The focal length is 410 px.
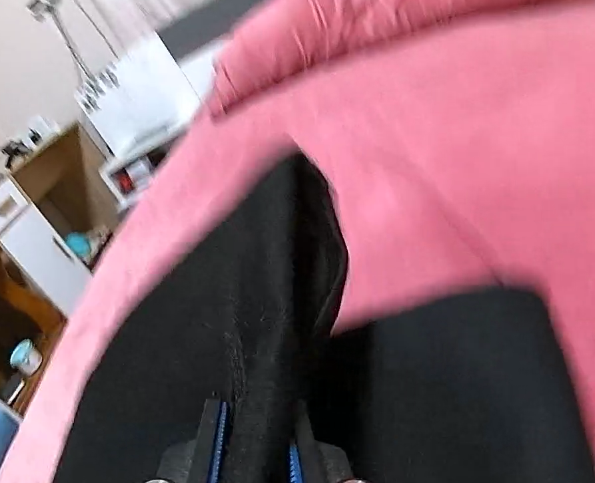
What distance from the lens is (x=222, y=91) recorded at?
1093 mm

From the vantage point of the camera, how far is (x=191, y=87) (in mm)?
1766

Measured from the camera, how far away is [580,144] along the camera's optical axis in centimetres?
32.9

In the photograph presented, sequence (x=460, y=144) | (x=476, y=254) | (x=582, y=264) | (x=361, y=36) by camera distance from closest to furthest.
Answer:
(x=582, y=264)
(x=476, y=254)
(x=460, y=144)
(x=361, y=36)

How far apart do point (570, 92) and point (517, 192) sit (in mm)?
245

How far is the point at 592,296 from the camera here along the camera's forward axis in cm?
21.3

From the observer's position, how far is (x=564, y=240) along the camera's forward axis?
0.256 m

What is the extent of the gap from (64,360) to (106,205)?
1.912 m

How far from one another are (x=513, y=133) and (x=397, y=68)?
1.468 ft

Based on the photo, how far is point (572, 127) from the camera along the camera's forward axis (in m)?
0.358

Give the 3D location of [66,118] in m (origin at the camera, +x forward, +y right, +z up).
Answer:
(1.916, -1.227, 0.722)

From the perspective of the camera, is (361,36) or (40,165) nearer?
(361,36)

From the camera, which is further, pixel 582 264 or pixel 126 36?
pixel 126 36

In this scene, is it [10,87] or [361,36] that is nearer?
[361,36]

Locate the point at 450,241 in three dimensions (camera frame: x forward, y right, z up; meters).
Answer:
(0.304, 0.119, 0.002)

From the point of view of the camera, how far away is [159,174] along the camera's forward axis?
0.925 m

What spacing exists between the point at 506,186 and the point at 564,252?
0.323 feet

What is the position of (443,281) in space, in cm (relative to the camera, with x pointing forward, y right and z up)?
(27.5, 10.3, -2.5)

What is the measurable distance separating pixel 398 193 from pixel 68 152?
2135 mm

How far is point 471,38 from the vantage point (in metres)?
0.783

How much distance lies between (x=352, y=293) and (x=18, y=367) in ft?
4.314

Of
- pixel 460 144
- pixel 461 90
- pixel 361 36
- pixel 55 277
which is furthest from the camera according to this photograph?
pixel 55 277

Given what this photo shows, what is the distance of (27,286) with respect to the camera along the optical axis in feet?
4.375
